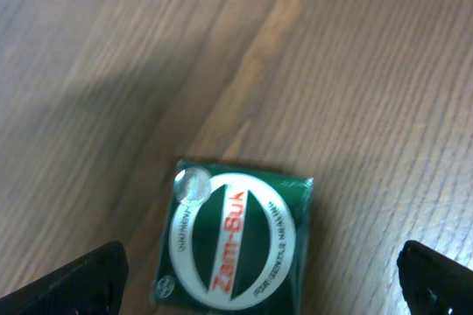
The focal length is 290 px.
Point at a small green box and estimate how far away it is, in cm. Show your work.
Location: (235, 237)
Endpoints: (165, 231), (306, 252)
Apparent size = √((306 − 165)² + (252 − 231)²) = 143 px
True size ≈ 6.3 cm
Depth = focal length × true size ÷ apparent size = 290 × 6.3 ÷ 143 = 12.8 cm
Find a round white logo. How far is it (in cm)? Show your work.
Location: (243, 184)
Endpoints: (183, 285), (283, 200)
Apparent size = √((283 − 183)² + (285 − 200)²) = 131 px
True size ≈ 5.6 cm
Depth = focal length × true size ÷ apparent size = 290 × 5.6 ÷ 131 = 12.4 cm
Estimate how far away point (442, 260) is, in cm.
7.8
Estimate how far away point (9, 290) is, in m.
0.162
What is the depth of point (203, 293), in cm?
11.9
